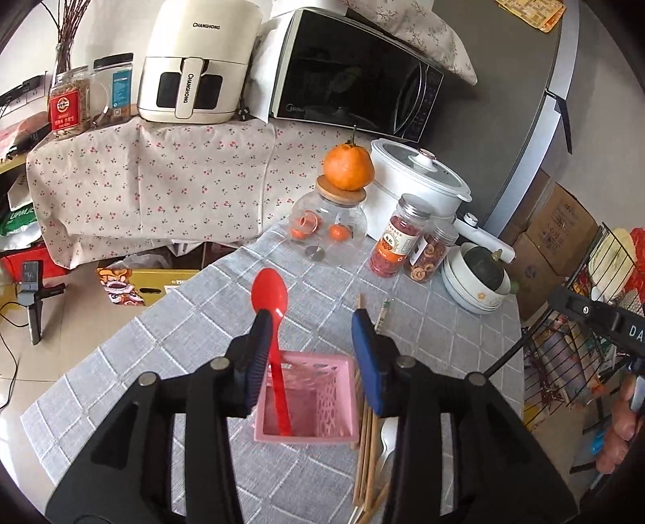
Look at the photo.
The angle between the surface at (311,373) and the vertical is 1 degree.
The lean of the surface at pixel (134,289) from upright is 0 degrees.
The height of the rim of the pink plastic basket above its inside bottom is 9.5 cm.
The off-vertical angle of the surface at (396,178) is 3 degrees.
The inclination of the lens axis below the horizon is 42 degrees.
